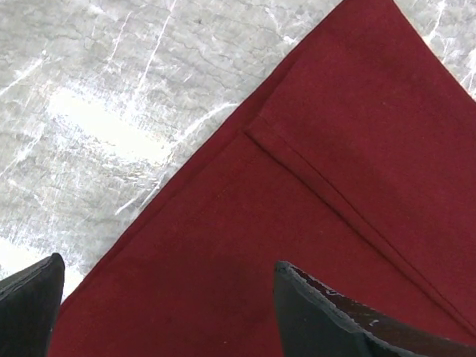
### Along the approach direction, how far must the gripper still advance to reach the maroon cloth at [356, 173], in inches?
4.4

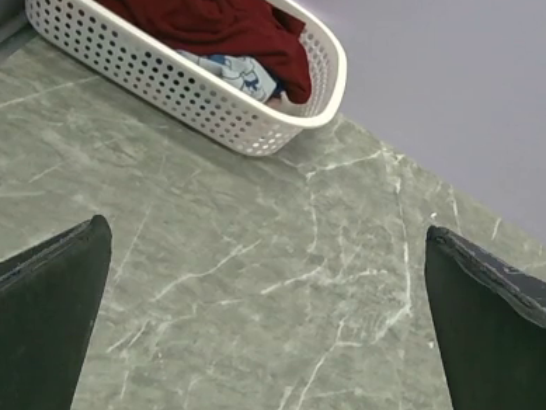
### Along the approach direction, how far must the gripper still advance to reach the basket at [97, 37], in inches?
13.4

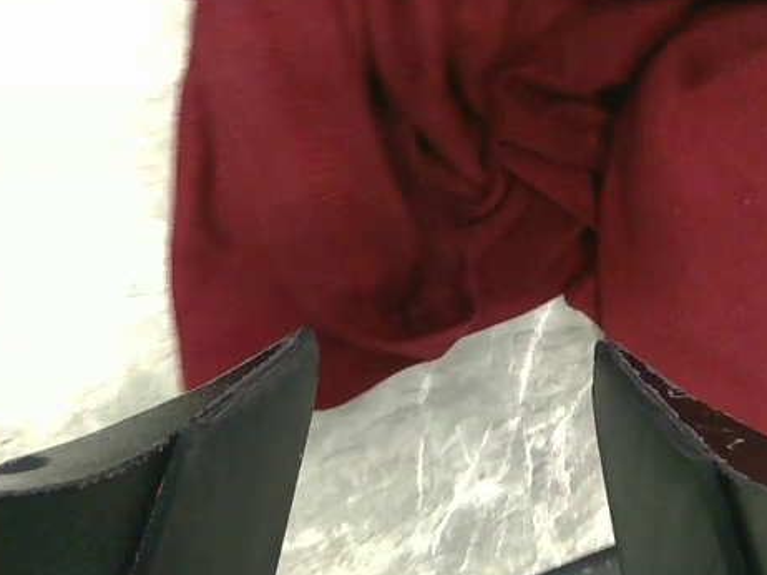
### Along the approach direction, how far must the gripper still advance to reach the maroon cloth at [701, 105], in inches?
2.7

